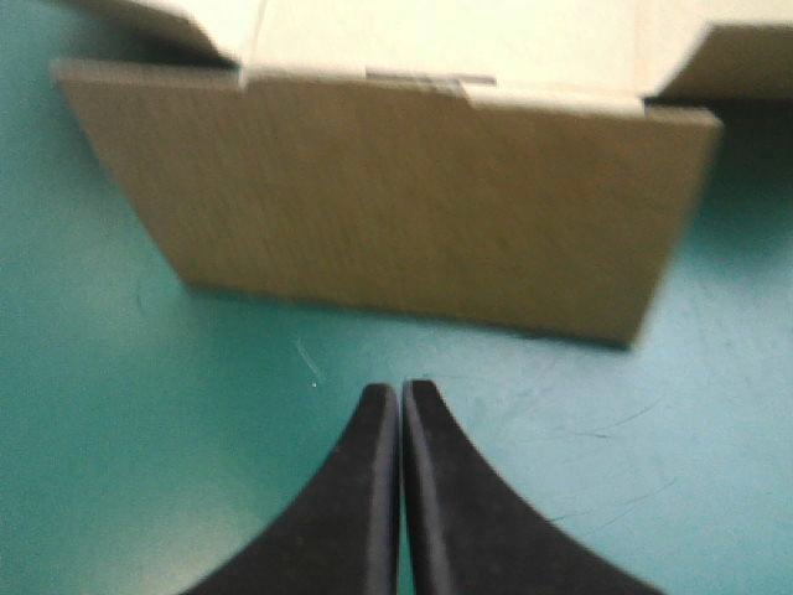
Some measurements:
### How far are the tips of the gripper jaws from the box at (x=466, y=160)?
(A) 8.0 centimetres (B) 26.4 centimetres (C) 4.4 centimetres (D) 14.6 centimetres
A

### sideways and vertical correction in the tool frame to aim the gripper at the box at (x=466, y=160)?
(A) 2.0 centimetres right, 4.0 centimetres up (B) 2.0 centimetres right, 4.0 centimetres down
A

